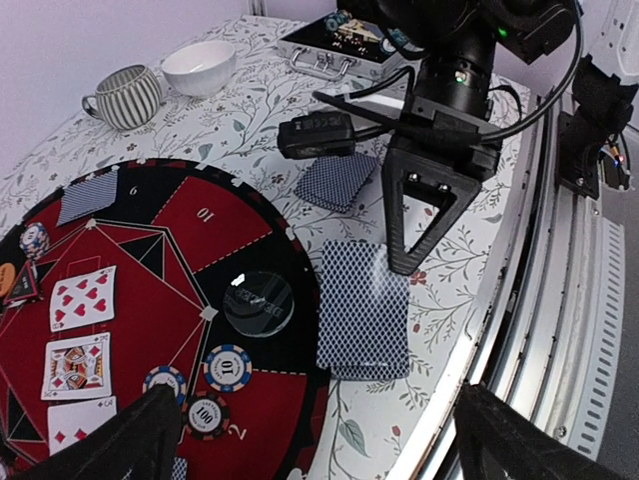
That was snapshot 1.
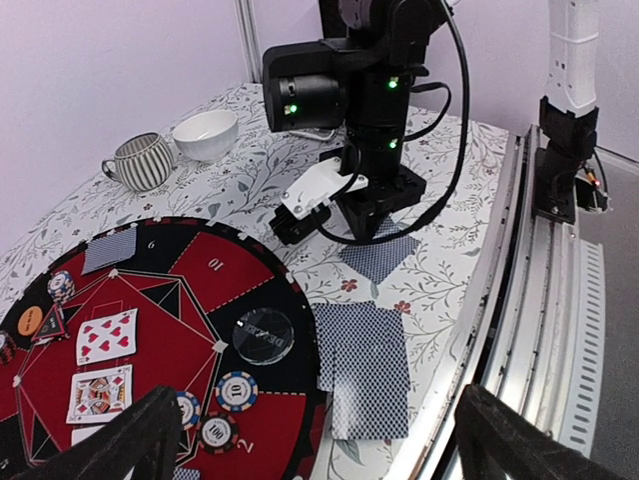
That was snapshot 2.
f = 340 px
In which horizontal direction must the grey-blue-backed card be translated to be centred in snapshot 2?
Right

